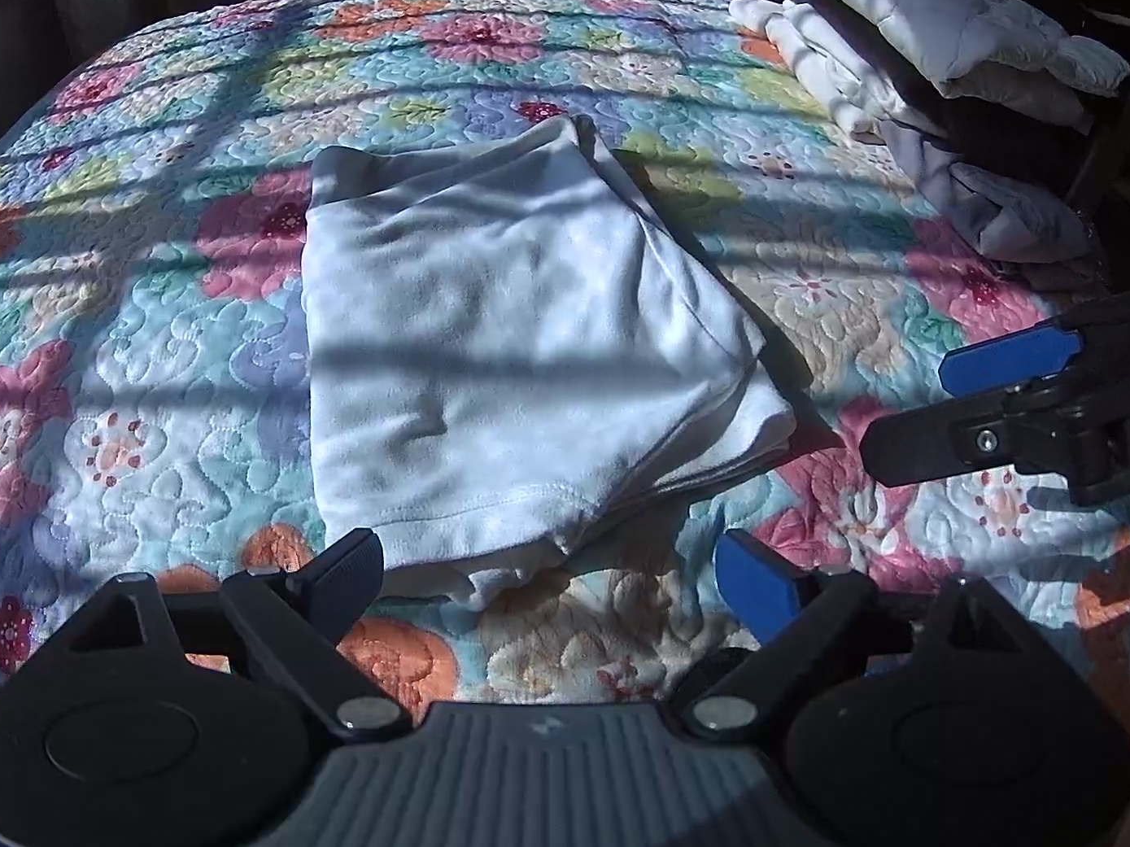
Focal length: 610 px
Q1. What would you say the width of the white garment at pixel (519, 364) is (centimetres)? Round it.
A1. around 25 centimetres

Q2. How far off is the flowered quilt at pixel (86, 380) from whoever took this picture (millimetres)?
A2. around 336 millimetres

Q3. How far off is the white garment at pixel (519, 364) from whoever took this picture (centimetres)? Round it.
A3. around 33 centimetres

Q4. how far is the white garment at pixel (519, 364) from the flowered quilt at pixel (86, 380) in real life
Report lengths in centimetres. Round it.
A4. around 31 centimetres

